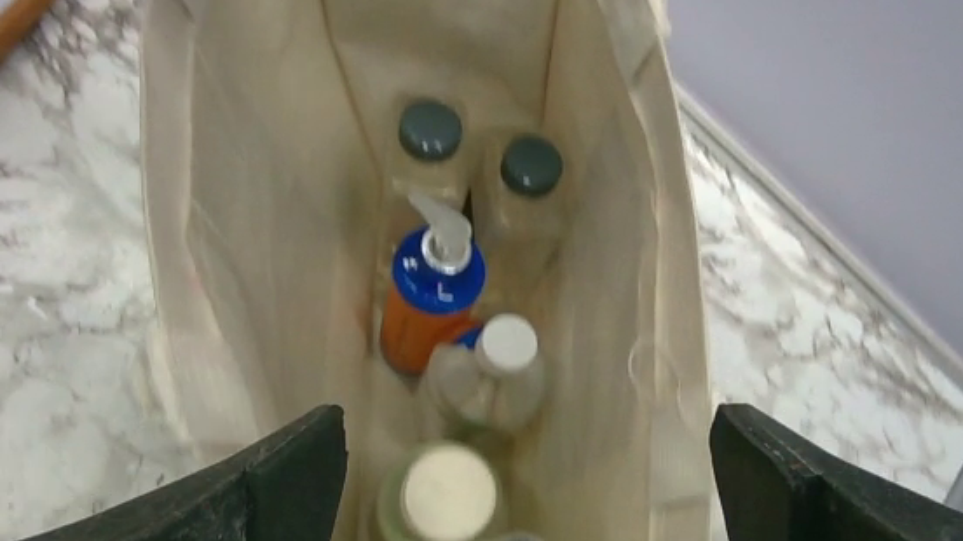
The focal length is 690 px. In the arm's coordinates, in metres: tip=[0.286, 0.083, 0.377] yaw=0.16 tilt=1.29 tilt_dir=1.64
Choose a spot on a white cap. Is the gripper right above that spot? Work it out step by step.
White cap: at (447, 498)
Going straight down, the gripper lands at: (417, 530)
Offset right in the picture ≈ 0.014 m
Offset up in the picture ≈ 0.016 m
Picture right, in the arm's axes = (cos(yaw), sin(yaw)) = (cos(0.16), sin(0.16)) = (0.987, 0.159)
Picture up, in the arm's axes = (-sin(yaw), cos(yaw)) = (-0.159, 0.987)
Move = offset right × picture right + offset up × picture up = 0.014 × (0.987, 0.159) + 0.016 × (-0.159, 0.987) = (0.011, 0.018) m
New position = tip + move = (0.286, 0.083) + (0.011, 0.018) = (0.297, 0.101) m
Length of the move = √(0.011² + 0.018²) = 0.021 m
Lined up (within 0.02 m)? 0.021 ≥ 0.02, so no
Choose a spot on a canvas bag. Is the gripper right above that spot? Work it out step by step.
Canvas bag: at (292, 23)
Going straight down, the gripper lands at: (417, 530)
Offset right in the picture ≈ -0.086 m
Offset up in the picture ≈ 0.234 m
Picture right, in the arm's axes = (cos(yaw), sin(yaw)) = (cos(0.16), sin(0.16)) = (0.987, 0.159)
Picture up, in the arm's axes = (-sin(yaw), cos(yaw)) = (-0.159, 0.987)
Move = offset right × picture right + offset up × picture up = -0.086 × (0.987, 0.159) + 0.234 × (-0.159, 0.987) = (-0.122, 0.217) m
New position = tip + move = (0.286, 0.083) + (-0.122, 0.217) = (0.164, 0.300) m
Length of the move = √((-0.122)² + 0.217²) = 0.249 m
Lined up (within 0.02 m)? 0.249 ≥ 0.02, so no
